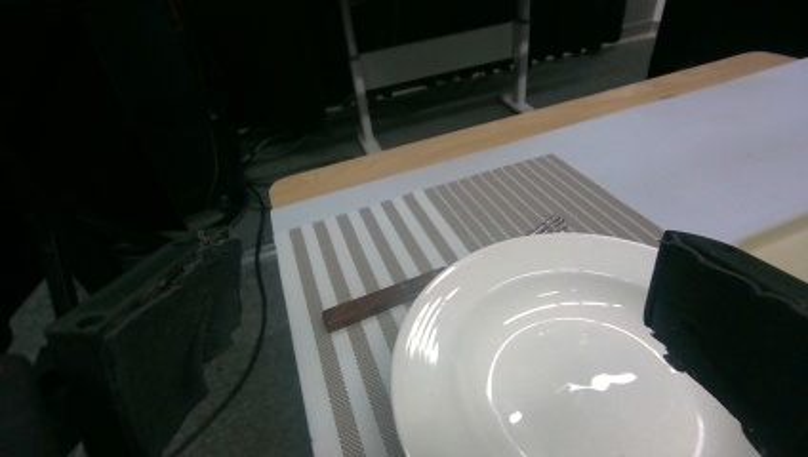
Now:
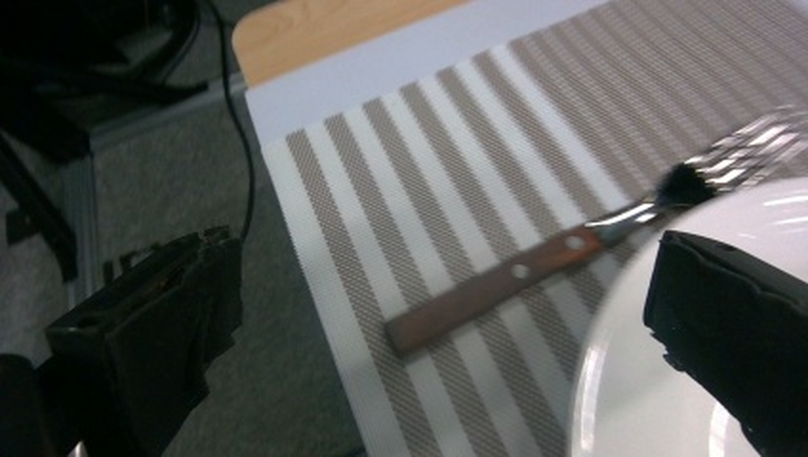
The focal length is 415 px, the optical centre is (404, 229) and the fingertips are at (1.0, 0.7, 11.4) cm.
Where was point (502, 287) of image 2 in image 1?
[393, 297]
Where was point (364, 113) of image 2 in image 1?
[336, 220]
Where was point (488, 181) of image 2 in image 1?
[399, 252]
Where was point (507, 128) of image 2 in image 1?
[415, 228]
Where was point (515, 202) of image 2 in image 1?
[411, 261]
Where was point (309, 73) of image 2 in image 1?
[310, 201]
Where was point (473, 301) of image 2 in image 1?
[374, 301]
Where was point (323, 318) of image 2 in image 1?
[289, 313]
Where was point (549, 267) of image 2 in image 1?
[420, 285]
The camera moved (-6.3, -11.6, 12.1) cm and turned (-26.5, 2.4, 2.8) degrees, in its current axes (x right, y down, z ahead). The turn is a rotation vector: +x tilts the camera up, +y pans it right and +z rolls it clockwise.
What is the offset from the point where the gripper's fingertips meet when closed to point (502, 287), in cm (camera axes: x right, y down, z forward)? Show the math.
Match in image 1: (393, 297)
Lens distortion: small
With the camera's turn undone = (393, 297) rotated by (26.5, -2.4, -2.8) degrees = (373, 102)
Disparity in y = 102 - 287 = -185 px
Pixels from centre = 102 - 229 = -127 px
Depth = (focal length · move down - pixels from centre · move ahead) / disparity = (415 · (-11.6) - (-127) · 12.1) / (-185) = (-4814 - (-1536.7)) / (-185) = -3277.3 / (-185) = 17.7 cm
Right of the camera = (x - centre x) · depth / focal length = (502 - 404) · 17.7 / 415 = 4.2 cm
Down from the camera = (y - centre y) · depth / focal length = (287 - 229) · 17.7 / 415 = 2.5 cm
Offset = (right, down, depth) - fingertips = (4.2, 2.5, 17.7) - (1.0, 0.7, 11.4) = (3.2, 1.8, 6.3) cm
If I closed now, would that point be between the fingertips? no
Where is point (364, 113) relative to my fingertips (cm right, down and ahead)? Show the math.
Match in image 1: (336, 220)
Lens distortion: small
With the camera's turn undone = (336, 220) rotated by (26.5, -2.4, -2.8) degrees = (302, 14)
Disparity in y = 14 - 113 = -99 px
Pixels from centre = 14 - 229 = -215 px
Depth = (focal length · move down - pixels from centre · move ahead) / disparity = (415 · (-11.6) - (-215) · 12.1) / (-99) = (-4814 - (-2601.5)) / (-99) = -2212.5 / (-99) = 22.3 cm
Right of the camera = (x - centre x) · depth / focal length = (364 - 404) · 22.3 / 415 = -2.1 cm
Down from the camera = (y - centre y) · depth / focal length = (113 - 229) · 22.3 / 415 = -6.2 cm
Offset = (right, down, depth) - fingertips = (-2.1, -6.2, 22.3) - (1.0, 0.7, 11.4) = (-3.1, -6.9, 10.9) cm
If I closed now, would that point be between the fingertips? no
